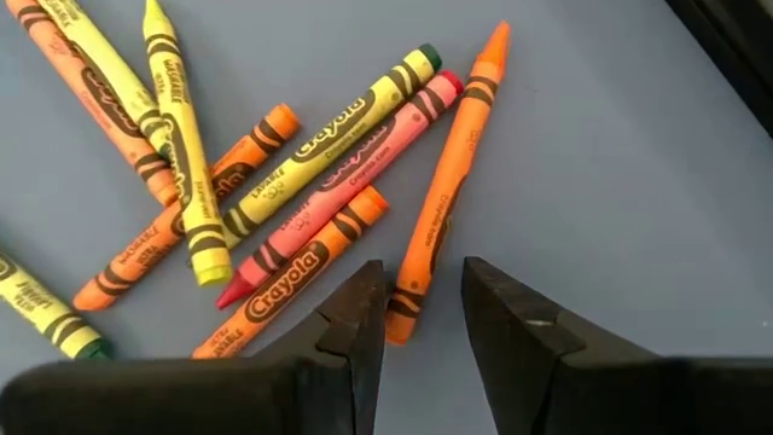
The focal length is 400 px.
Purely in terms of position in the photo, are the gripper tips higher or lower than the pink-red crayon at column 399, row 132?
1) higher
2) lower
2) lower
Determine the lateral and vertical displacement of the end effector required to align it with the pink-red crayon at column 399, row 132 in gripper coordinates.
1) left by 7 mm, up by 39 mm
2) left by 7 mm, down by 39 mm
1) left by 7 mm, up by 39 mm
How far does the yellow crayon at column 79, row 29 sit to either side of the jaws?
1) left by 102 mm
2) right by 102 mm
1) left by 102 mm
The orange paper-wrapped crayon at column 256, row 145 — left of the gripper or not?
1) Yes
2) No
1) Yes
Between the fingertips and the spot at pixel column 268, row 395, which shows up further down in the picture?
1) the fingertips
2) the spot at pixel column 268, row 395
2) the spot at pixel column 268, row 395
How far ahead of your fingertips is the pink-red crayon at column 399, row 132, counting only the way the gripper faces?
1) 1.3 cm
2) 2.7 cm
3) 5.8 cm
1) 1.3 cm
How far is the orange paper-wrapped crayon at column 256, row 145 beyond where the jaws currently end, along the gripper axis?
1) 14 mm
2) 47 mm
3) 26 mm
1) 14 mm
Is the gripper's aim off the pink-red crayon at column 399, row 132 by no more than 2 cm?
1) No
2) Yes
1) No
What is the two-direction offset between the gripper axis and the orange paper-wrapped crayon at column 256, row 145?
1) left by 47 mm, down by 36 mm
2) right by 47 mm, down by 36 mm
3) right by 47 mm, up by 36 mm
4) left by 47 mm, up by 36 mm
4) left by 47 mm, up by 36 mm
